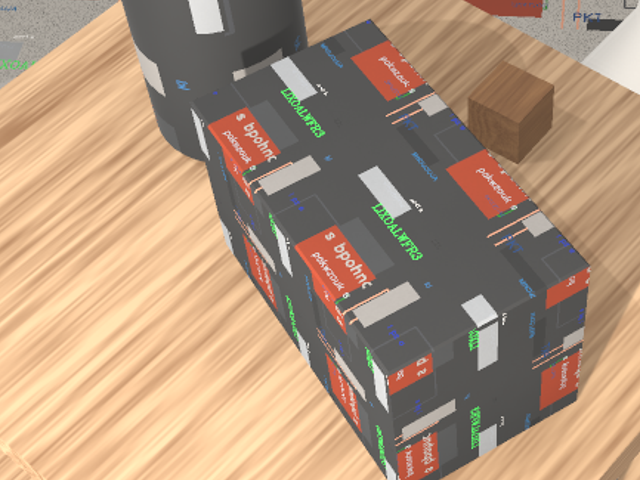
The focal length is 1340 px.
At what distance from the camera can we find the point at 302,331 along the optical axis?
43.8 centimetres

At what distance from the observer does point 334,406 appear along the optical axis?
44.4cm

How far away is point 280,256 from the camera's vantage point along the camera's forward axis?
41.5cm

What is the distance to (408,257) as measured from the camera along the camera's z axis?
384mm

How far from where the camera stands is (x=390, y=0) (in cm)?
56.1

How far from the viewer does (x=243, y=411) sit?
0.447m

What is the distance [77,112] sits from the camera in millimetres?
539
